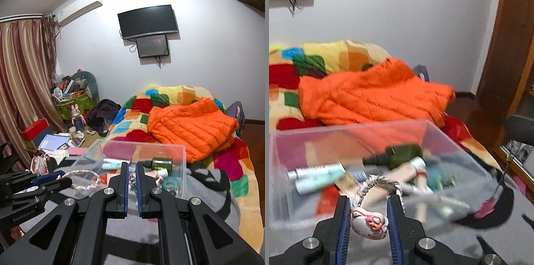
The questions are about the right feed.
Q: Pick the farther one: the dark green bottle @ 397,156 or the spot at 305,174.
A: the dark green bottle @ 397,156
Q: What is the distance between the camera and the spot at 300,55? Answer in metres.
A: 0.799 metres
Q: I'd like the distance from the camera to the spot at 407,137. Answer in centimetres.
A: 36.7 centimetres
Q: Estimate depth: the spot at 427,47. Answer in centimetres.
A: 201.4 centimetres
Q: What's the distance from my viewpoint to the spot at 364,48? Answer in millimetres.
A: 932 millimetres
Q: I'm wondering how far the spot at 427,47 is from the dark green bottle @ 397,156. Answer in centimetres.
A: 191.2 centimetres
